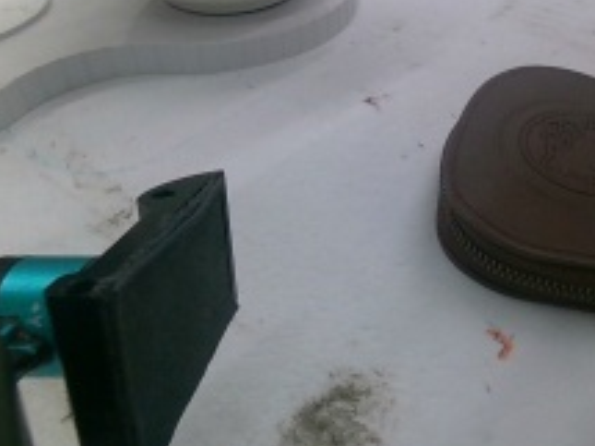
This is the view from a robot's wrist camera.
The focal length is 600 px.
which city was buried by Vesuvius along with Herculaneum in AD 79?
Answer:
Pompeii
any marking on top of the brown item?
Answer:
Yes, there's a round emblem pressed into the top.
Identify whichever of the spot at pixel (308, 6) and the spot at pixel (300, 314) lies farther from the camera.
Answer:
The spot at pixel (308, 6).
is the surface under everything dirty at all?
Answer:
Yes, it has several smudges and specks on it.
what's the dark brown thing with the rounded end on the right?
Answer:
A zip-up pouch or case.
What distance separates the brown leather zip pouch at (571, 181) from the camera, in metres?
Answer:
0.183 m.
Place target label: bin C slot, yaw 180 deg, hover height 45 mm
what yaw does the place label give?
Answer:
The label gives a yaw of 180 deg.
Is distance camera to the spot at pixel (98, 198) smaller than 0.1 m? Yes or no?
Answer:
No.
